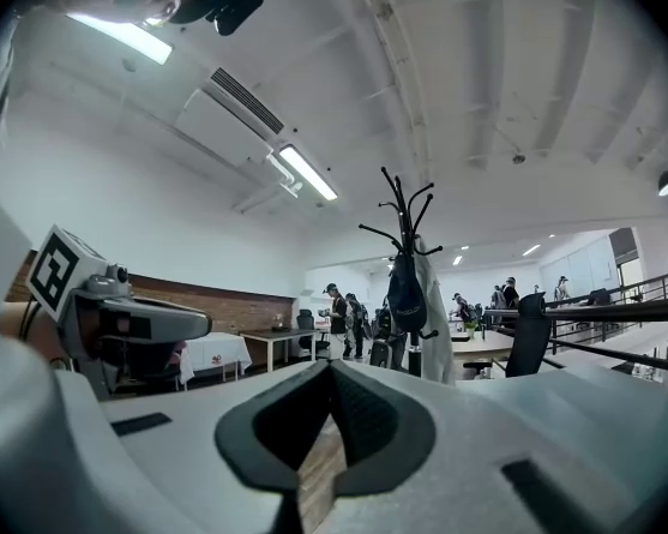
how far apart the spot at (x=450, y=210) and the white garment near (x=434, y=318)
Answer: 10.7 ft
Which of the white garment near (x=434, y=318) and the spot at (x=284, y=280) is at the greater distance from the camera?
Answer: the spot at (x=284, y=280)
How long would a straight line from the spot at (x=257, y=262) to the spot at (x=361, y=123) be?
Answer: 9.3 ft
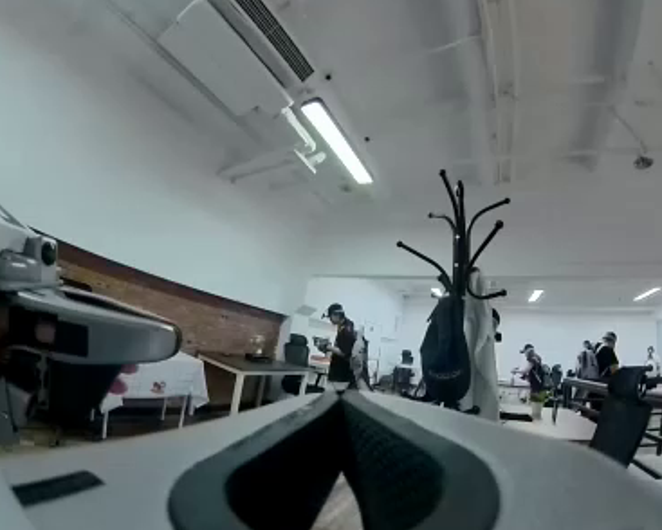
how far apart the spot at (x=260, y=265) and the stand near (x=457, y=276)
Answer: 10.5 ft
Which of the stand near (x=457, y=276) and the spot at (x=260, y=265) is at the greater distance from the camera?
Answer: the spot at (x=260, y=265)
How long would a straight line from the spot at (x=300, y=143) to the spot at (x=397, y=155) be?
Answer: 4.6 ft
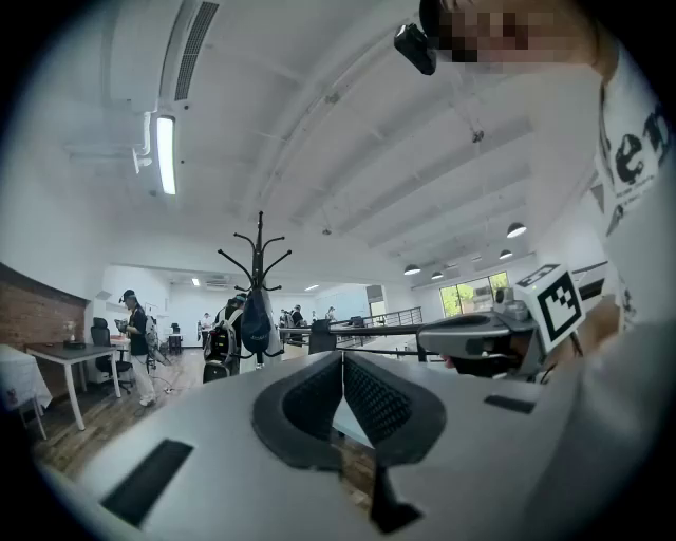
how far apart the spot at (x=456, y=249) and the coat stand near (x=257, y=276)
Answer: 21.5 ft
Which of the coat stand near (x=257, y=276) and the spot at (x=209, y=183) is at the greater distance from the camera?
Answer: the spot at (x=209, y=183)
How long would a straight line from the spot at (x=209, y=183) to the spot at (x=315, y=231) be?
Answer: 8.9 ft
